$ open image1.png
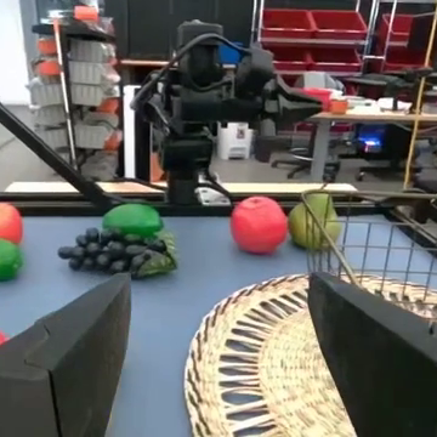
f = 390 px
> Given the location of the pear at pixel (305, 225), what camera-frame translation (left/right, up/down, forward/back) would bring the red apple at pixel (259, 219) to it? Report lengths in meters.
Right 0.070 m, down 0.008 m, forward 0.024 m.
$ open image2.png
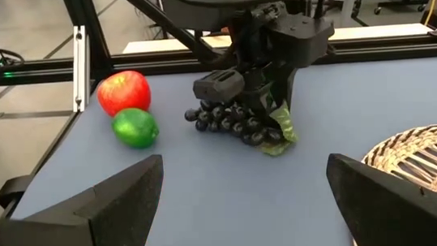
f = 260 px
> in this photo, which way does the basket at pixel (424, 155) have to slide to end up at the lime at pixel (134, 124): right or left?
Left.
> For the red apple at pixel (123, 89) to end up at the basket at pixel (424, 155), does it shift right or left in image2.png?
Right.
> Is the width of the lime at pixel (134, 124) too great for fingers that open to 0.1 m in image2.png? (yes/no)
No.
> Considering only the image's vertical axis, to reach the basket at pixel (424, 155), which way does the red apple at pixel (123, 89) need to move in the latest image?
Down.
